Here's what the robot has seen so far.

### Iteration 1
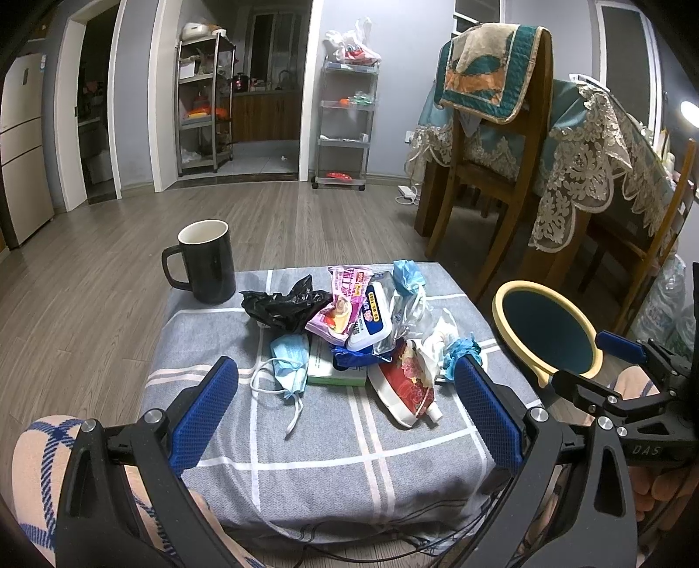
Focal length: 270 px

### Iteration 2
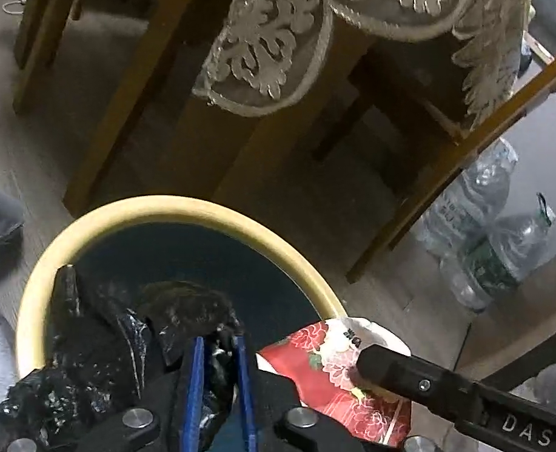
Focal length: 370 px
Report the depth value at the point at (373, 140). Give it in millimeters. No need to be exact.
Around 1540 mm.

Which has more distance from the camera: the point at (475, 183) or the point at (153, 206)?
The point at (475, 183).

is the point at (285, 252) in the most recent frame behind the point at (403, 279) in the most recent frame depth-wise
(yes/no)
No.

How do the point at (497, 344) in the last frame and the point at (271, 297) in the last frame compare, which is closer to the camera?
The point at (271, 297) in the last frame.

